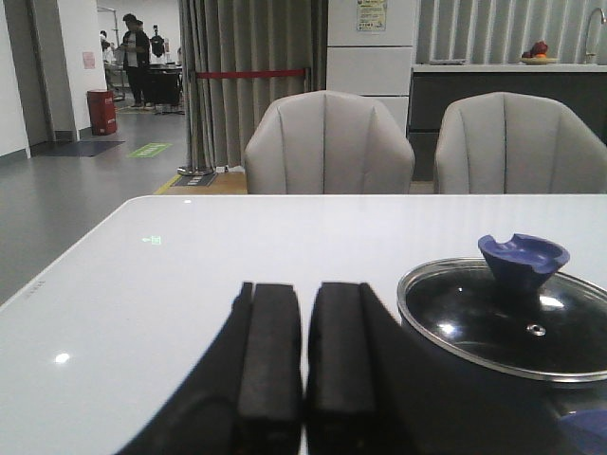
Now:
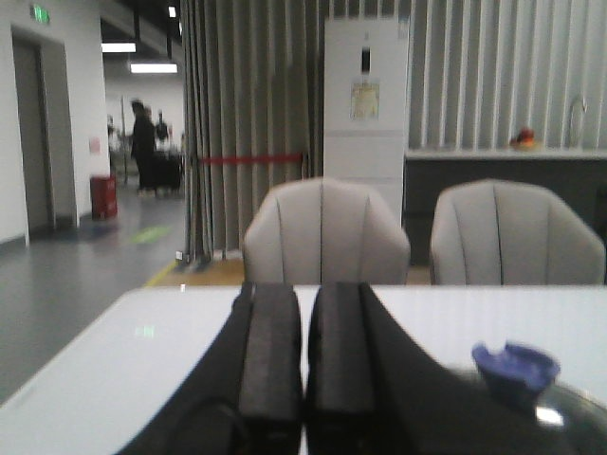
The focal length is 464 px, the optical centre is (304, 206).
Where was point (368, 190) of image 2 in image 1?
[373, 102]
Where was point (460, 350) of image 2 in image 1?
[461, 251]
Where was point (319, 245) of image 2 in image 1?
[322, 157]
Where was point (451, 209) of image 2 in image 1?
[459, 121]
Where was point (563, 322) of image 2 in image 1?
[566, 227]
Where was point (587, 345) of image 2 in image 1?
[589, 248]
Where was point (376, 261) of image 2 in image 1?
[379, 173]
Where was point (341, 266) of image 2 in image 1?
[344, 179]
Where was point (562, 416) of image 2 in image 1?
[566, 302]
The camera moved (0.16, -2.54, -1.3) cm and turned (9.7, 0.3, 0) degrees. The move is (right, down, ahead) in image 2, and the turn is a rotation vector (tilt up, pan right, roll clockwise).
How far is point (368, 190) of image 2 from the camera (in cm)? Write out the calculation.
Match in image 1: (373, 102)
Lens distortion: small
With the camera's turn undone = (373, 102) rotated by (-9.7, -0.3, 0) degrees = (369, 182)
Disparity in y = 182 − 190 = -8 px, too small to triangulate
Depth by eye ≈ 141.7 cm
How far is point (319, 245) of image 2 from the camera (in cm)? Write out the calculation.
Match in image 1: (322, 157)
Lens distortion: small
With the camera's turn undone = (322, 157) rotated by (-9.7, -0.3, 0) degrees = (320, 236)
Disparity in y = 236 − 245 = -9 px, too small to triangulate
Depth by eye ≈ 139.3 cm
